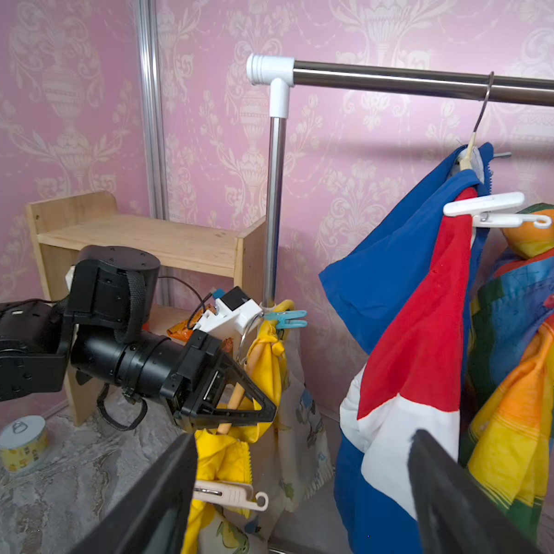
> Were the teal clothespin at <289, 317> and the rainbow jacket at <526, 383> swapped, would the camera then see the rainbow jacket at <526, 383> to the left or right of the teal clothespin at <289, 317>?
Left
> In standard pixel coordinates, does the rainbow jacket at <526, 383> have a larger x-coordinate than the teal clothespin at <289, 317>?
Yes
